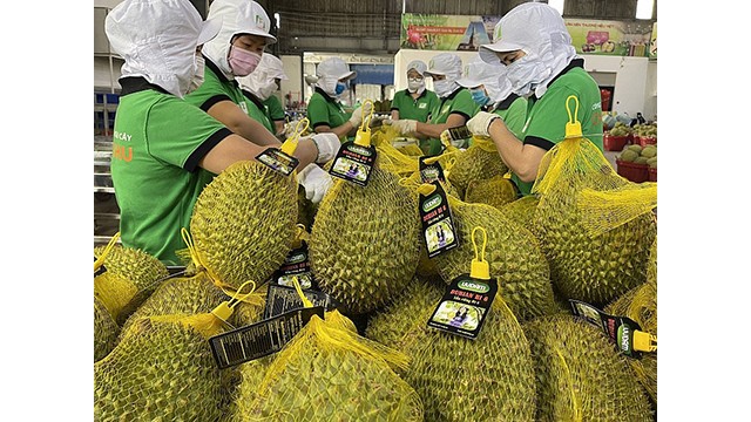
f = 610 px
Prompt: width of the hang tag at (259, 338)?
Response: 4.4 centimeters

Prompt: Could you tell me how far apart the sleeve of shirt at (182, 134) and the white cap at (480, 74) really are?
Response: 184.7 centimeters

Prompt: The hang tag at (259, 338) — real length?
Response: 15.3 centimeters

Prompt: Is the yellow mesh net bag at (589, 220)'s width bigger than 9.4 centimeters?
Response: yes

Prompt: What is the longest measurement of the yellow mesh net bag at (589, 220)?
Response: 32.1 centimeters

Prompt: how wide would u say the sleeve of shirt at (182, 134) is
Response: 17.7 centimeters

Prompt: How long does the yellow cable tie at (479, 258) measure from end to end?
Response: 7.1 centimeters

